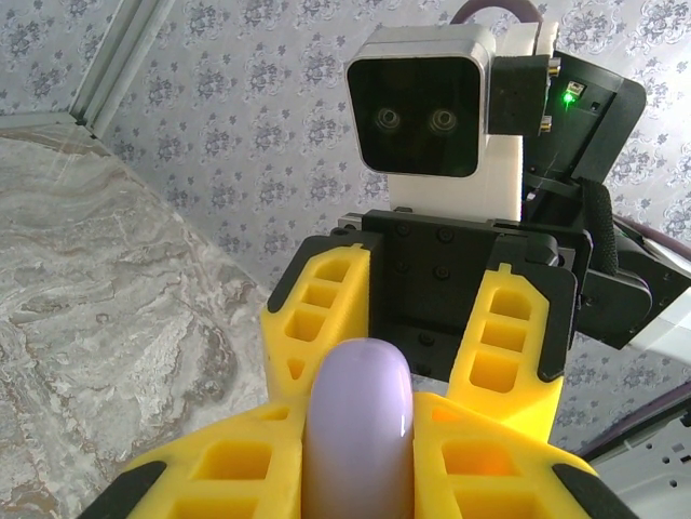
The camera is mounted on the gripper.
Ranking the point at [269, 91] and the point at [14, 355] by depth, the farther comes out as the point at [269, 91].
Of the point at [613, 468] and the point at [254, 290], the more remote from the camera is the point at [254, 290].
The estimated distance from the point at [463, 55] to the point at [269, 91] is 56.8 centimetres.
